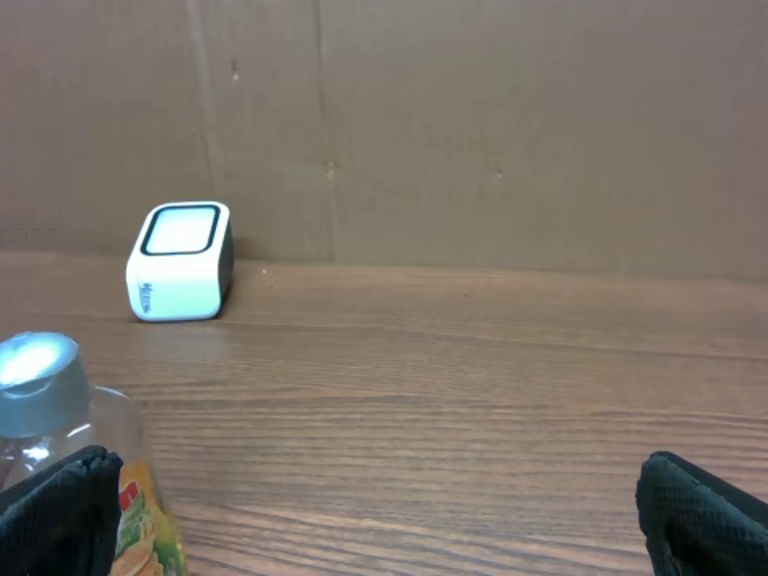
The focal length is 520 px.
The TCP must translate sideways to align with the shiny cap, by 0.121 meters left.
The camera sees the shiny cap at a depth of 0.173 meters.
